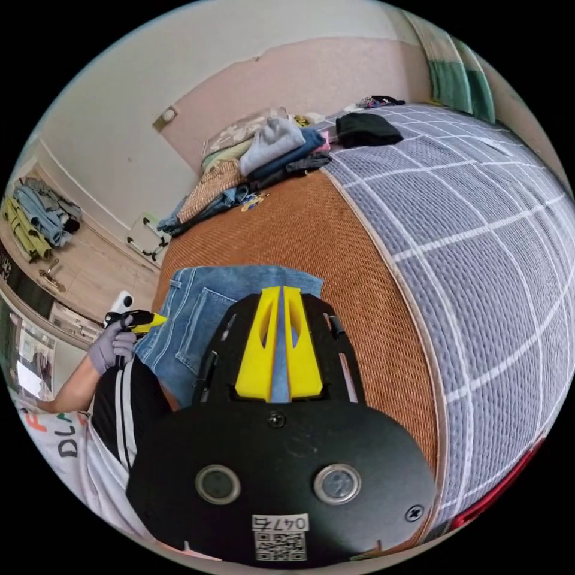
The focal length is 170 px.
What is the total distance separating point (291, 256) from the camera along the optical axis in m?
0.286

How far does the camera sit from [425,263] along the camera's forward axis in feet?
0.595

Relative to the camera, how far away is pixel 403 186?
0.240 m

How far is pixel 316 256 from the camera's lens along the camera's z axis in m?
0.264

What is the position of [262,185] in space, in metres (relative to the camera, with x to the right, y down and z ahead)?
(-0.075, -0.308, 0.429)

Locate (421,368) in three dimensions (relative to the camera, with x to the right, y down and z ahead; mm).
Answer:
(150, 86, 144)

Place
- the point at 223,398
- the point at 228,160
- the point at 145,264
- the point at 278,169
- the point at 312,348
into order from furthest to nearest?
the point at 145,264 > the point at 228,160 > the point at 278,169 > the point at 312,348 > the point at 223,398

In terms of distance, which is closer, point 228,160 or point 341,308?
point 341,308

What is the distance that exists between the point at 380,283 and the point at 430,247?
0.096 m

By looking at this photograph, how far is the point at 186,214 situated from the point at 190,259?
17.1 centimetres

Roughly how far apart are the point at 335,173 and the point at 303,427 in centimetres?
43.7

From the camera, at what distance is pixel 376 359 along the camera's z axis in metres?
0.173

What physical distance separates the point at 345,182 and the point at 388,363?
0.341 meters

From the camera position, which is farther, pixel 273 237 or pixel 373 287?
pixel 273 237

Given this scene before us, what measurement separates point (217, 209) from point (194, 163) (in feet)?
2.753

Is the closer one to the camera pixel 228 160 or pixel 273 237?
pixel 273 237

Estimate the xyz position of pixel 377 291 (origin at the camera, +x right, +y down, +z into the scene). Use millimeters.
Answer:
(116, -1, 203)

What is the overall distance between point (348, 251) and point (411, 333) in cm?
14.4

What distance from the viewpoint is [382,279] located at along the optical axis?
0.205 m

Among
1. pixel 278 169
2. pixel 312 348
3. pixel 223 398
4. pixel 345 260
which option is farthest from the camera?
pixel 278 169

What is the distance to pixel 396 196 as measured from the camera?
0.780 feet

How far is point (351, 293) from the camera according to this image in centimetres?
21.7

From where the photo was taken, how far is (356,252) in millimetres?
234
